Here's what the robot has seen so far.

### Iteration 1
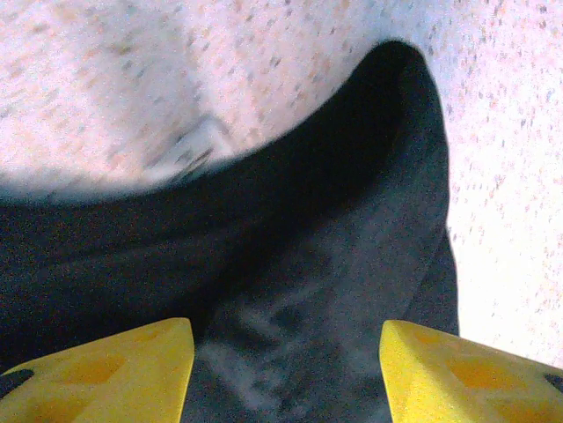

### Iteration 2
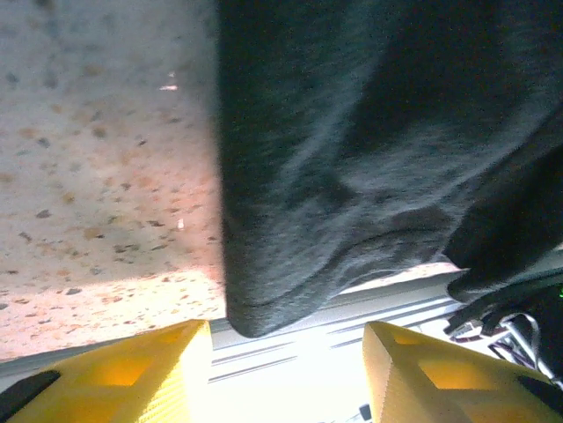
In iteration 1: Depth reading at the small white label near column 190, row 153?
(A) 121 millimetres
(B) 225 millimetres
A

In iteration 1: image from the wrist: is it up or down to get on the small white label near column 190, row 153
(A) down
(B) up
B

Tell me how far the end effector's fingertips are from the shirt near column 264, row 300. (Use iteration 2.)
12 millimetres

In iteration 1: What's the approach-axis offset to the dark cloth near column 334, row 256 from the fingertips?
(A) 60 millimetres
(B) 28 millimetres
A

